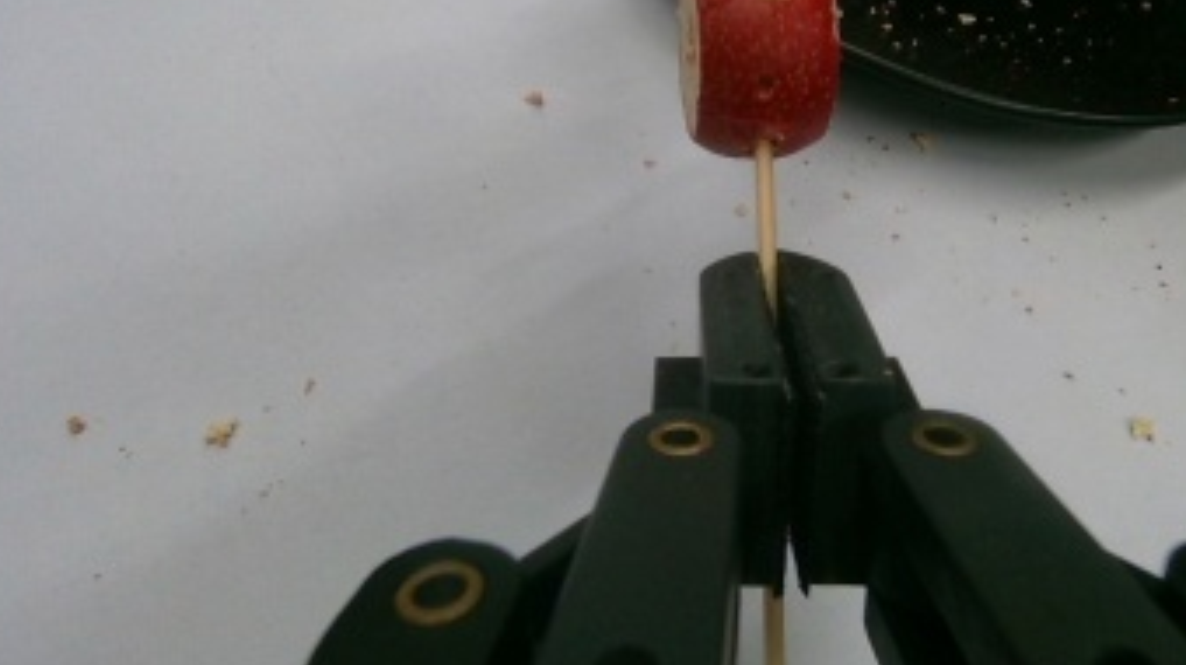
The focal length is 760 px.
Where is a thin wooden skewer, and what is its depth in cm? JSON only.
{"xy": [764, 229], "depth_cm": 9.9}
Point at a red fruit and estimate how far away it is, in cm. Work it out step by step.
Location: (757, 12)
Edges: (683, 47), (837, 47)
Size in pixels = 837 - 683 = 154 px
True size ≈ 1.9 cm
Depth = focal length * true size / size in pixels = 760 * 1.9 / 154 = 9.4 cm
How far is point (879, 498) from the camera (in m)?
0.071
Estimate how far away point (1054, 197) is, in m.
0.192
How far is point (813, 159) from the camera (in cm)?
18.6
